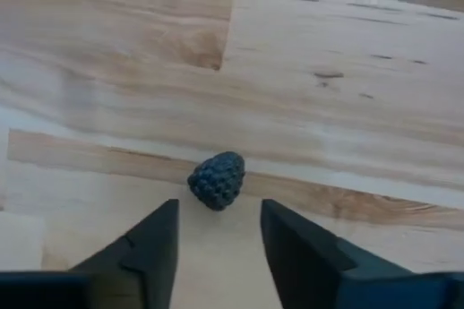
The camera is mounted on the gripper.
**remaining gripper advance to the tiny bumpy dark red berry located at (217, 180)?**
0.7 inches

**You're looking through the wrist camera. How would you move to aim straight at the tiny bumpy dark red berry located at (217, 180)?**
0.1 inches to the left, 0.3 inches up

